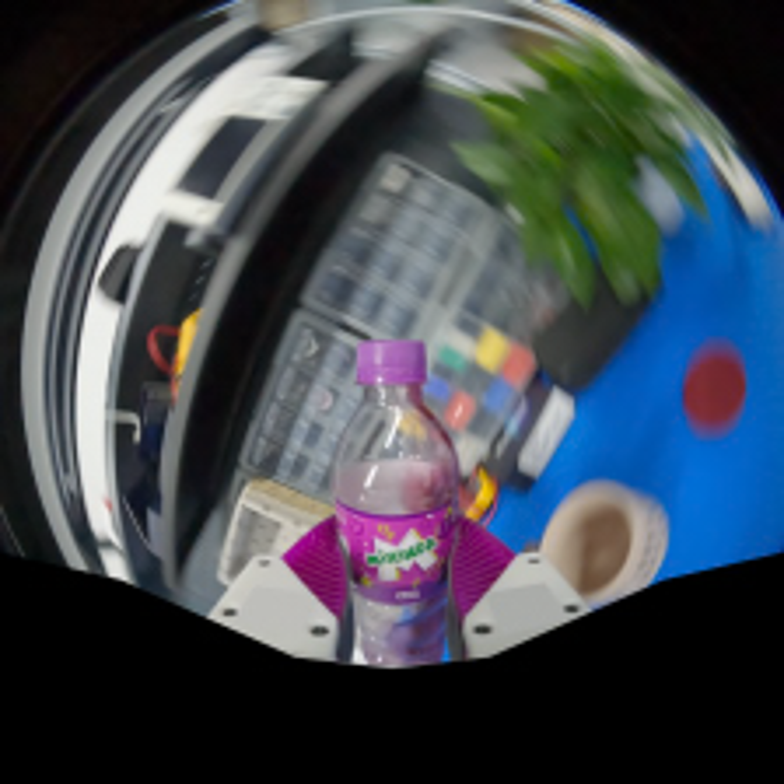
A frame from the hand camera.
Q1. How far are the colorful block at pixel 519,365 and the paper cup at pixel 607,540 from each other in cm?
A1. about 25.8 centimetres

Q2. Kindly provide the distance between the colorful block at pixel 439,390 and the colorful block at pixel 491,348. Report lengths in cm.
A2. about 9.2 centimetres

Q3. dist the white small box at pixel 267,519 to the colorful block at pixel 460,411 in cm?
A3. about 37.7 centimetres

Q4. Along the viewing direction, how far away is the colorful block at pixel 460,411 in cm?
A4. about 41.3 centimetres

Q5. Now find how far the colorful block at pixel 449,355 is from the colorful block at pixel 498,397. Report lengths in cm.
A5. about 8.8 centimetres

